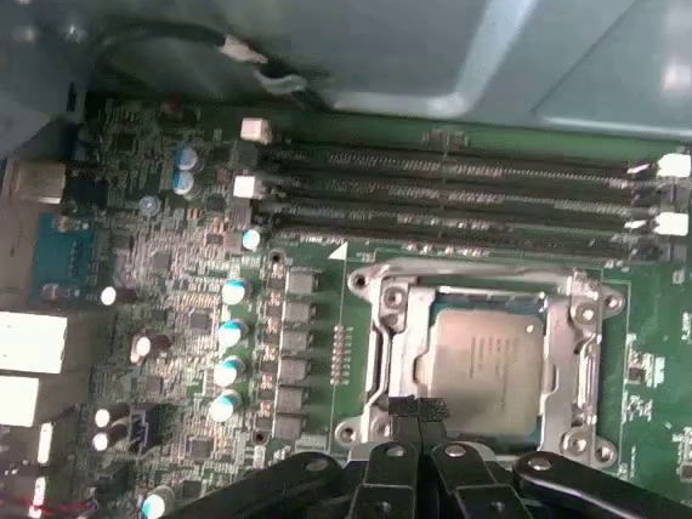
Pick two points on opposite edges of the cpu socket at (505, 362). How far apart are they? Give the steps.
Real size ≈ 8.2 cm
Edge pixels: (369, 354), (598, 369)
Apparent size = √((598 - 369)² + (369 - 354)²) = 229 px
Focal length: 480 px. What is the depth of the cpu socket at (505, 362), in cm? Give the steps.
Depth = focal length × real size / apparent size = 480 × 8.2 / 229 = 17.2 cm
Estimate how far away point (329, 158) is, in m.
0.182
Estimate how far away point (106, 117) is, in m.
0.182
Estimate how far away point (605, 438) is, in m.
0.175
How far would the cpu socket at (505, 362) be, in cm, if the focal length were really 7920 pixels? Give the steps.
Depth = focal length × real size / apparent size = 7920 × 8.2 / 229 = 283.6 cm
